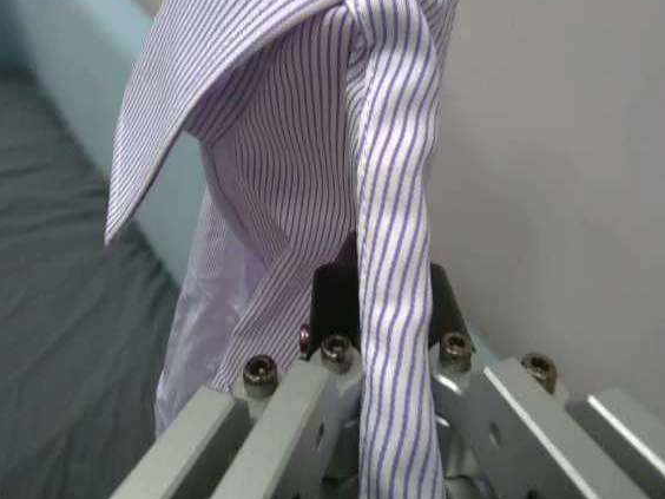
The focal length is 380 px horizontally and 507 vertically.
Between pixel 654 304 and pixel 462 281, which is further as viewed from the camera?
pixel 462 281

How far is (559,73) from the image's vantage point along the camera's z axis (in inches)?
15.34

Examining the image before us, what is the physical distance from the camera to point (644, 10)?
0.334 metres

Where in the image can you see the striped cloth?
[390, 273]

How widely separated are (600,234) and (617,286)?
0.046 metres

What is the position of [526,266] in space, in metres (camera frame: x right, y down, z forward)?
(0.238, 0.015, 0.465)

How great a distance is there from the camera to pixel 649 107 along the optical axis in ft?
1.142

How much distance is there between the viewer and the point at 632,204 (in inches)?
14.80

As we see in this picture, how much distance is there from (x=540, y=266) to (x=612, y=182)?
103 millimetres

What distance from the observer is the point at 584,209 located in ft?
1.333

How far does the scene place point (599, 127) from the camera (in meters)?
0.378

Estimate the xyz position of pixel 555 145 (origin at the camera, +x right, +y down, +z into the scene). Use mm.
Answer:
(241, -84, 409)

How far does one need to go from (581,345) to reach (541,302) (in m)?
0.056

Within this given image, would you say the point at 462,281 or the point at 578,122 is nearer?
the point at 578,122

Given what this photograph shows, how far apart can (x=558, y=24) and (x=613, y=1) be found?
4.5 cm

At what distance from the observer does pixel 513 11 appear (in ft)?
1.320

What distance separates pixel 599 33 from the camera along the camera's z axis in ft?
1.178
